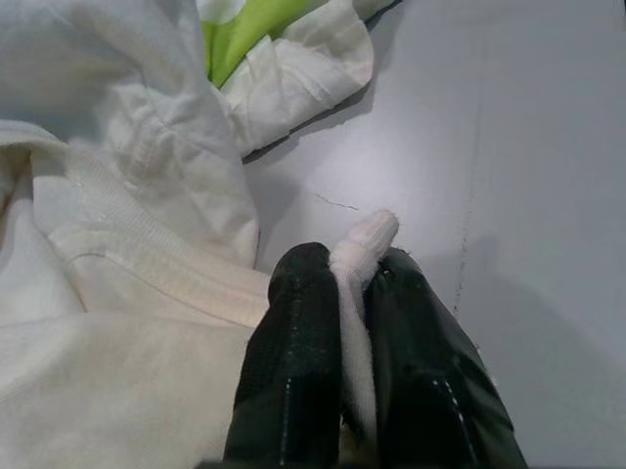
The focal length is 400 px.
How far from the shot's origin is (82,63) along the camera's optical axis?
126 millimetres

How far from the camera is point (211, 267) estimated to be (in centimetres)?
12.6

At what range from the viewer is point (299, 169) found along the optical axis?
0.153 metres

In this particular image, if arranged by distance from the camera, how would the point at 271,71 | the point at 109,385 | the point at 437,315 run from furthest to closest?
the point at 271,71 → the point at 109,385 → the point at 437,315

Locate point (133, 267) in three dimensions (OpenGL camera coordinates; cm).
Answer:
(-5.6, -1.0, -12.0)

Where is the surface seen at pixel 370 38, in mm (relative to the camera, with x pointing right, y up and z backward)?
(24, 88, -176)

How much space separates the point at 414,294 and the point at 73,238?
0.355 feet

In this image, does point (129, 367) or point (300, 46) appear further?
point (300, 46)

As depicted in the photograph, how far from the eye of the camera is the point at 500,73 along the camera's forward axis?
0.142m

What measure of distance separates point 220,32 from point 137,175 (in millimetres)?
103

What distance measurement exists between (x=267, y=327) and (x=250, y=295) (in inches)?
2.13

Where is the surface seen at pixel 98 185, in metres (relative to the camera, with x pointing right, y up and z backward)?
(-0.073, 0.016, -0.132)

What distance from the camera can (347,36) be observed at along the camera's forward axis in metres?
0.178

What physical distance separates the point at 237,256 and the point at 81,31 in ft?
0.276

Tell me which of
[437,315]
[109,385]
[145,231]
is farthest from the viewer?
[145,231]

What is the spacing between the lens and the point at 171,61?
0.133 m

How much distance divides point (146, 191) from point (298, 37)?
0.353 feet

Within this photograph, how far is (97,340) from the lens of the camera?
0.098 m

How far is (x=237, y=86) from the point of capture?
185 millimetres

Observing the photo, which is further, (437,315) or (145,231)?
(145,231)

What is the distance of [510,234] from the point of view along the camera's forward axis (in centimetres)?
11.7

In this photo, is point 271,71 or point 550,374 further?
point 271,71

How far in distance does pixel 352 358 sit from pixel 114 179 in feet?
0.347
